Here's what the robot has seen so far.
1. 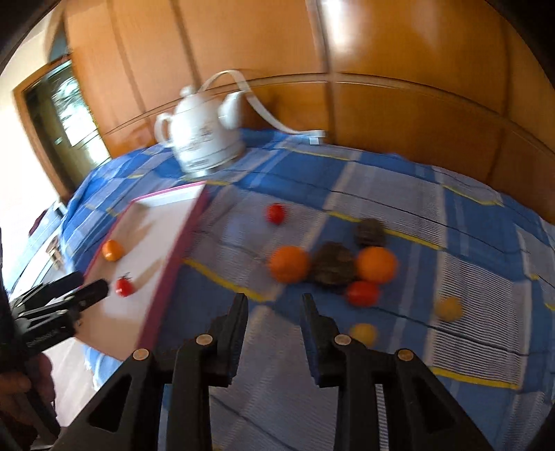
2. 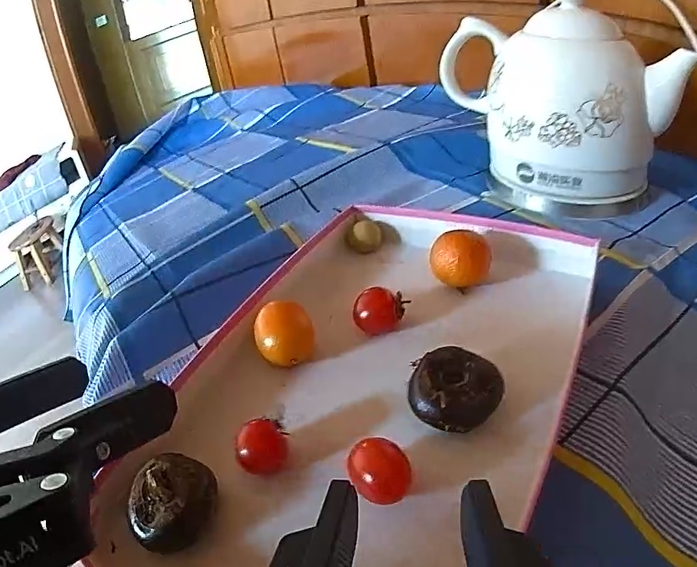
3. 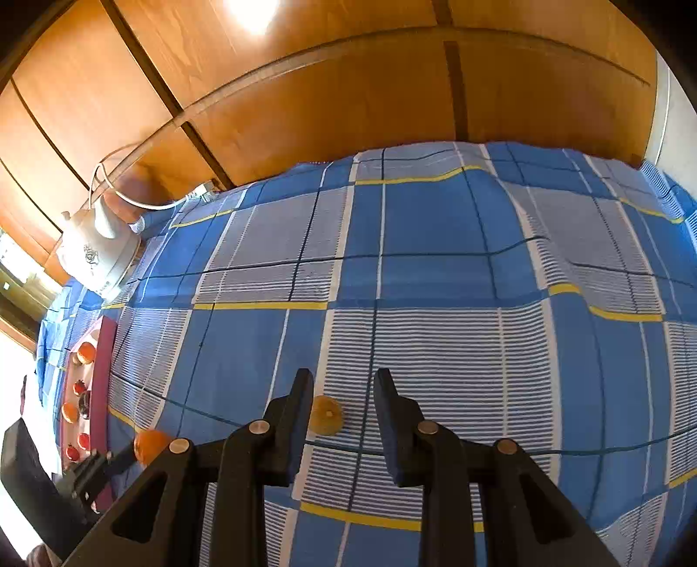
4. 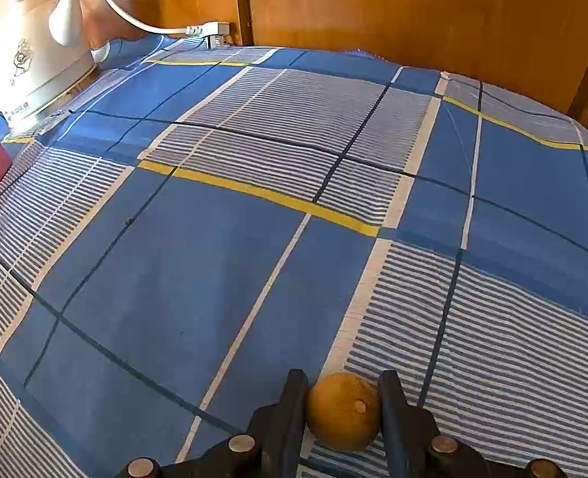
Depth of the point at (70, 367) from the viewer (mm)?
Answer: About 126 mm
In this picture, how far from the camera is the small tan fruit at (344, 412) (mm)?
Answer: About 97 mm
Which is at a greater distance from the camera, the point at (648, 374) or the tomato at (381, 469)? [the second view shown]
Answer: The point at (648, 374)
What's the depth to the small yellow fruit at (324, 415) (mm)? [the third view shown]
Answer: About 158 mm
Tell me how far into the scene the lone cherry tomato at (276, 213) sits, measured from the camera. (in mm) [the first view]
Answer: About 276 mm
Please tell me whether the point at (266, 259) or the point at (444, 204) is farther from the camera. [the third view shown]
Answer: The point at (266, 259)
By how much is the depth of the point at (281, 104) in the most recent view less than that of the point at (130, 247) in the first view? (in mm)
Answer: 69 mm
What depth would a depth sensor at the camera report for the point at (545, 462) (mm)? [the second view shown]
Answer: About 160 mm
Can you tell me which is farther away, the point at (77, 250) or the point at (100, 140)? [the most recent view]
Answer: The point at (100, 140)
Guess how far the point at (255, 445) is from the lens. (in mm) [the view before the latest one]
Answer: About 67 mm
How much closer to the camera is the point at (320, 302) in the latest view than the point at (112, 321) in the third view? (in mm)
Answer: 175 mm
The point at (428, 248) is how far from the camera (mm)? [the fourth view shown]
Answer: About 152 mm
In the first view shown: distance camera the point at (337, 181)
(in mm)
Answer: About 331 mm
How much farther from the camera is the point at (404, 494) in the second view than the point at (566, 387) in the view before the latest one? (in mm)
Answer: 60 mm
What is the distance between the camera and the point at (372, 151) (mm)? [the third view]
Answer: About 321 mm
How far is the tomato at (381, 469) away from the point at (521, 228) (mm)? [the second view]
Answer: About 196 mm
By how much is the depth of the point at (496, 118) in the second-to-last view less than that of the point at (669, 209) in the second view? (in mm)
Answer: 98 mm
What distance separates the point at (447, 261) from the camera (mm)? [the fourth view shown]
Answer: About 147 mm
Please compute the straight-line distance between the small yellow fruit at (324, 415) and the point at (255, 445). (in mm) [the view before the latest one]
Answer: About 96 mm
